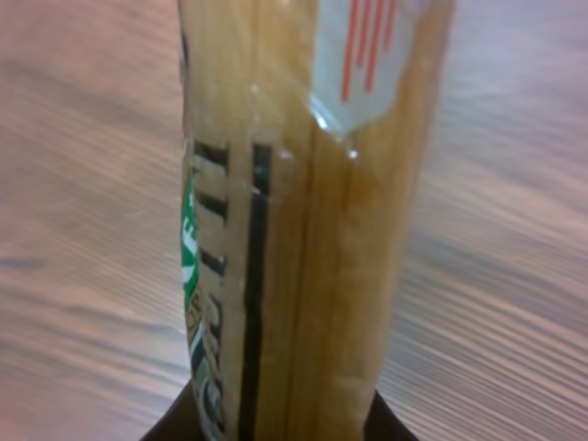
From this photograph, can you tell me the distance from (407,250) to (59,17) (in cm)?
16.8

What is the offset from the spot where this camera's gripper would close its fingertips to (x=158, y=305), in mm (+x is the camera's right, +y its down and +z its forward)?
(-60, 5, 89)

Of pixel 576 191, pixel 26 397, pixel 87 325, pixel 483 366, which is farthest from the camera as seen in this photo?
pixel 26 397

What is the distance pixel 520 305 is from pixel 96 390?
20.6cm

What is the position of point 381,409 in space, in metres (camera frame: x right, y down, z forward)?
(0.014, 0.030, 0.063)

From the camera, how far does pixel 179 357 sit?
0.189 meters

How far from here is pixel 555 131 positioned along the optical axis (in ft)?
0.442

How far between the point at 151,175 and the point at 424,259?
0.382 ft

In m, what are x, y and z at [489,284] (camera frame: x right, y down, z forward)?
(0.073, 0.024, 0.152)

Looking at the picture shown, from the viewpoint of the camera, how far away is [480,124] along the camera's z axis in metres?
0.138

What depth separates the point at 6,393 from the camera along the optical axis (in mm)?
222

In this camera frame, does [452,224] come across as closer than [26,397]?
Yes

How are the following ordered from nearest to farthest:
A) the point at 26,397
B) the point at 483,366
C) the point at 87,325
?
1. the point at 483,366
2. the point at 87,325
3. the point at 26,397

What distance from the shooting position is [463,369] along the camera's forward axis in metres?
0.163

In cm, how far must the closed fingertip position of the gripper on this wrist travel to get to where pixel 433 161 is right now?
9.2

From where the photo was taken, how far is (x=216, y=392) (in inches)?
2.63

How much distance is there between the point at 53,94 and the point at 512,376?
0.732 feet

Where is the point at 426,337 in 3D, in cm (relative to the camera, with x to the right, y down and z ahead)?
(5.3, 4.7, 16.2)

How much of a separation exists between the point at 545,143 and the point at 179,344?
0.561 feet

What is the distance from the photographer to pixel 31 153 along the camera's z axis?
176mm

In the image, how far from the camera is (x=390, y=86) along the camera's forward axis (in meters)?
0.130

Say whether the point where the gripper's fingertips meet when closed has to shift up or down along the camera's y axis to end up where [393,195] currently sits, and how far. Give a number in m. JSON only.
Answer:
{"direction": "up", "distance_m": 0.043}

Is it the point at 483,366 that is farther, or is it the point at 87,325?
the point at 87,325

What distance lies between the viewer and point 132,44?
0.153 m

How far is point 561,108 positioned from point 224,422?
0.457ft

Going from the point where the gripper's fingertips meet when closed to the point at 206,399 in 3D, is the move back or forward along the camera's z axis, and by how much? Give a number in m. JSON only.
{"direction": "back", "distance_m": 0.032}
